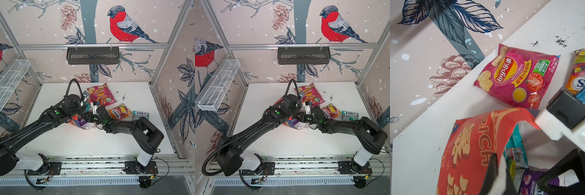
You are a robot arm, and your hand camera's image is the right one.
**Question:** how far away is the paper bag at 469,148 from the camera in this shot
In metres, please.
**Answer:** 0.128 metres

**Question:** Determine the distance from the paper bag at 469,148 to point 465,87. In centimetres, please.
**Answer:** 39.9 centimetres

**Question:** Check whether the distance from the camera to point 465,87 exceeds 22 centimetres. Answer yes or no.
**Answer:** yes

